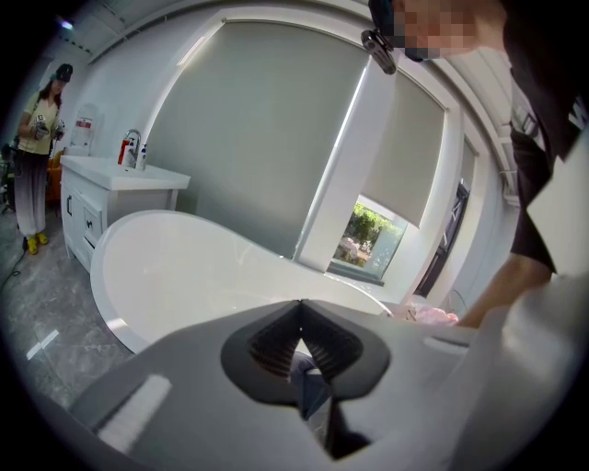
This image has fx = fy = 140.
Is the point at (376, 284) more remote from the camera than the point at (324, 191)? Yes.
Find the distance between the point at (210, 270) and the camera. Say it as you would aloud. Twenty-four inches.
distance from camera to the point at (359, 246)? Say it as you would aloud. Fifty inches.
